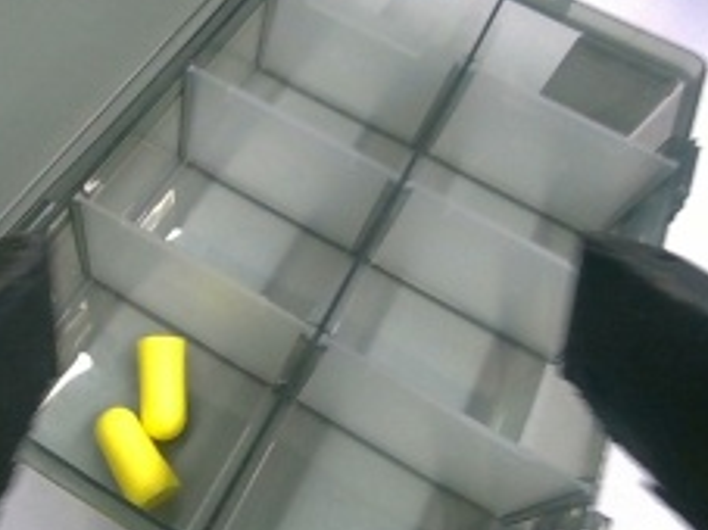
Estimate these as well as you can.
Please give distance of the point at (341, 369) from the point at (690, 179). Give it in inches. 4.7 inches
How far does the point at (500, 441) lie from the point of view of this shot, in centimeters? 14.8 centimeters
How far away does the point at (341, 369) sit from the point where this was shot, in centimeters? 15.4 centimeters
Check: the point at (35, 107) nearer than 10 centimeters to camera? no
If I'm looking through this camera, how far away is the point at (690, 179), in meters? 0.205 meters
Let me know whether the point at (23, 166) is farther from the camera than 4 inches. yes
